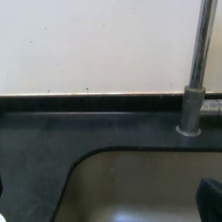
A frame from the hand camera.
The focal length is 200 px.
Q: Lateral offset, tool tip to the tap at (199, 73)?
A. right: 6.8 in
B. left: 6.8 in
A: A
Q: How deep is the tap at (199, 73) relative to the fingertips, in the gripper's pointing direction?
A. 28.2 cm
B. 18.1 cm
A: A
